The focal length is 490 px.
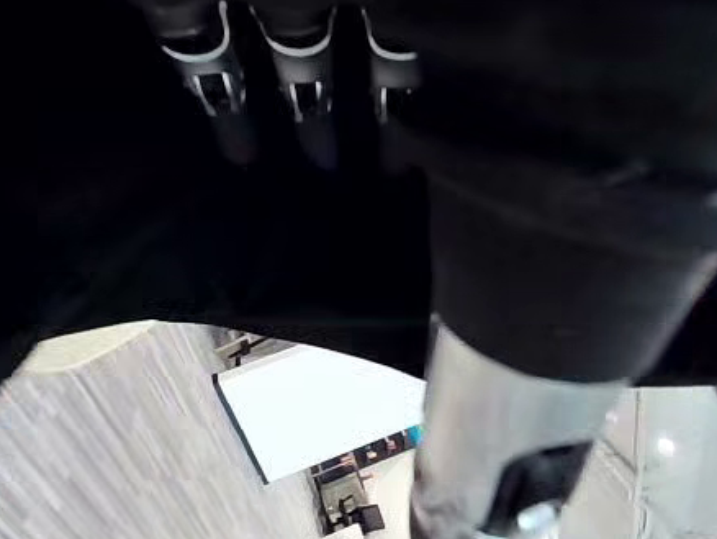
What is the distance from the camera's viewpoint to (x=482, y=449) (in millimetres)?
79

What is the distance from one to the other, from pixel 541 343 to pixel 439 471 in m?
0.036

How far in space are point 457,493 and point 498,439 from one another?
0.65 inches

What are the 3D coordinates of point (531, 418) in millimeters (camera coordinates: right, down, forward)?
(25, 22, 73)

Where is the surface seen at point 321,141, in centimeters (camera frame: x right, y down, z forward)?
(-1.1, -3.7, 14.0)

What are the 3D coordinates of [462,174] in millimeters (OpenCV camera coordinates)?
(12, -11, 56)

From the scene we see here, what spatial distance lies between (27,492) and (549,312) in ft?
4.813

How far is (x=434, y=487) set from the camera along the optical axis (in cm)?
9.0

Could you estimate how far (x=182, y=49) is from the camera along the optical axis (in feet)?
0.284

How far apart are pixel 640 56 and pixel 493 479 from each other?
0.216ft

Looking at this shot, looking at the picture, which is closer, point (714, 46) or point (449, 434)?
point (714, 46)

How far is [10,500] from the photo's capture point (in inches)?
43.80

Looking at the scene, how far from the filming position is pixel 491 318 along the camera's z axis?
66 mm

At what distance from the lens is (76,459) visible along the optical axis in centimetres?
141.6

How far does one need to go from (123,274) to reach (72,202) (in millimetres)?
24

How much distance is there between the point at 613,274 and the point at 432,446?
0.155 ft

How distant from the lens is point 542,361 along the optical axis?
2.61 inches

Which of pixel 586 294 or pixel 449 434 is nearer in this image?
pixel 586 294

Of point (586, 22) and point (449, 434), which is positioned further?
point (449, 434)

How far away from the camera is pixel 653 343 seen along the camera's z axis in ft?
0.214

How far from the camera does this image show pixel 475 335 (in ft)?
0.228
